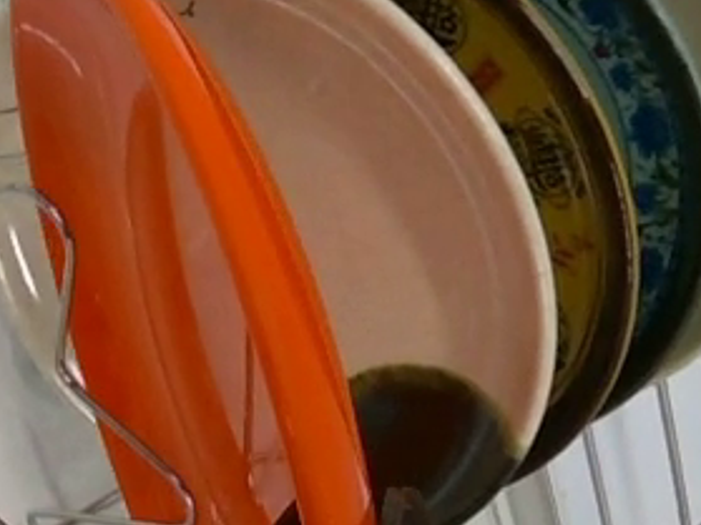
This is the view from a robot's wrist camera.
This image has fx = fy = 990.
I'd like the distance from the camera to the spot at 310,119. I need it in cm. 19.5 centimeters.
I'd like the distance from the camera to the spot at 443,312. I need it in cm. 19.8 centimeters.
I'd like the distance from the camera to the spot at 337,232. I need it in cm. 20.3 centimeters.
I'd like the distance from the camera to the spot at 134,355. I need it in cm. 20.9 centimeters.
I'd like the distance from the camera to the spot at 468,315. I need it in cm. 19.5 centimeters.
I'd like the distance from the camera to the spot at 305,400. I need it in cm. 11.3 centimeters.
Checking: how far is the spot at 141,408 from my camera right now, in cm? 21.2 centimeters.
